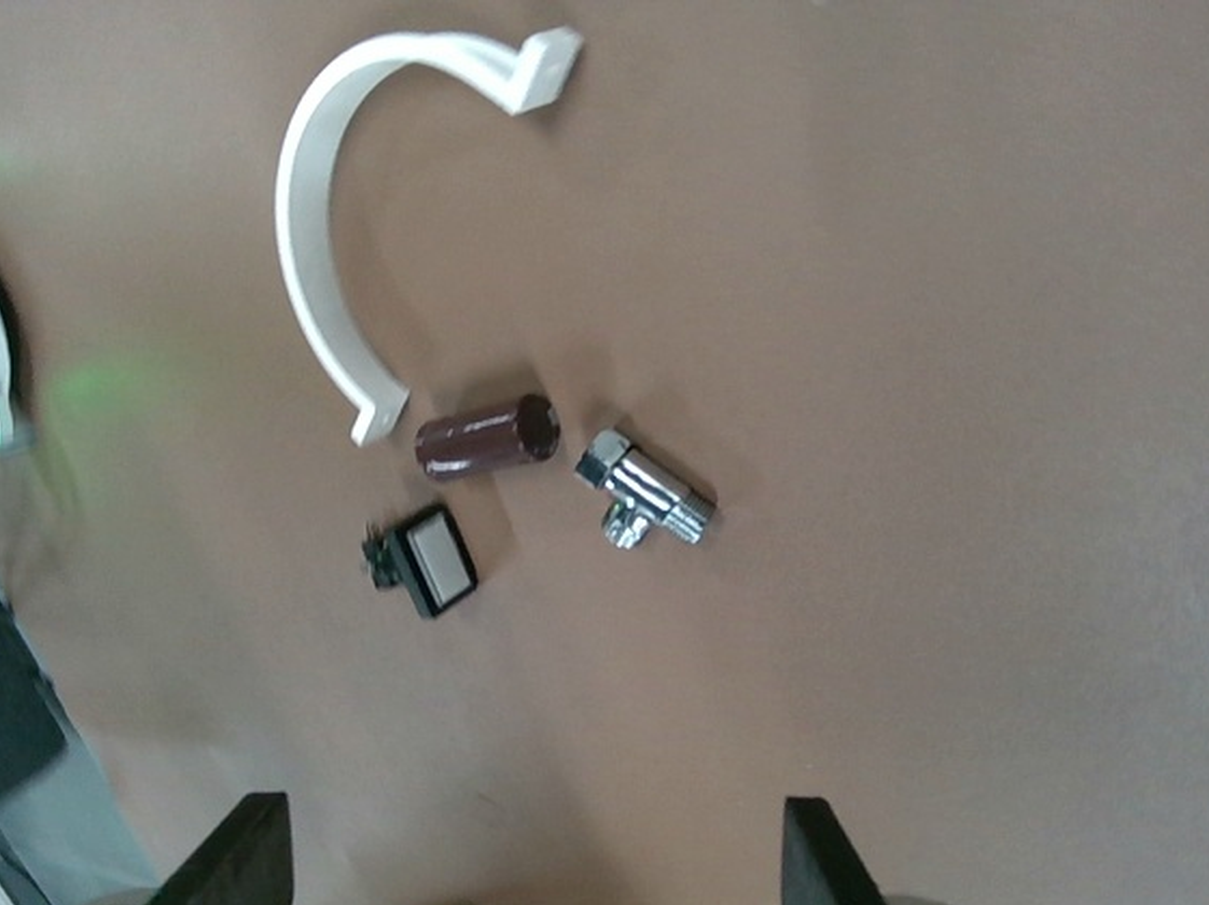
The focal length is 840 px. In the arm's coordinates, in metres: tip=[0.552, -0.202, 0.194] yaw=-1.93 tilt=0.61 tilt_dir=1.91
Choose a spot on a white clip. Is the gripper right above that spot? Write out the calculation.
White clip: at (304, 238)
Going straight down, the gripper lands at: (804, 477)
Offset right in the picture ≈ -0.227 m
Offset up in the picture ≈ 0.079 m
Picture right, in the arm's axes = (cos(yaw), sin(yaw)) = (cos(-1.93), sin(-1.93)) = (-0.352, -0.936)
Picture up, in the arm's axes = (-sin(yaw), cos(yaw)) = (0.936, -0.352)
Move = offset right * picture right + offset up * picture up = -0.227 * (-0.352, -0.936) + 0.079 * (0.936, -0.352) = (0.154, 0.185) m
New position = tip + move = (0.552, -0.202) + (0.154, 0.185) = (0.706, -0.017) m
Distance to move = sqrt(0.154^2 + 0.185^2) = 0.241 m
Lined up (within 0.02 m)? 0.241 >= 0.02, so no
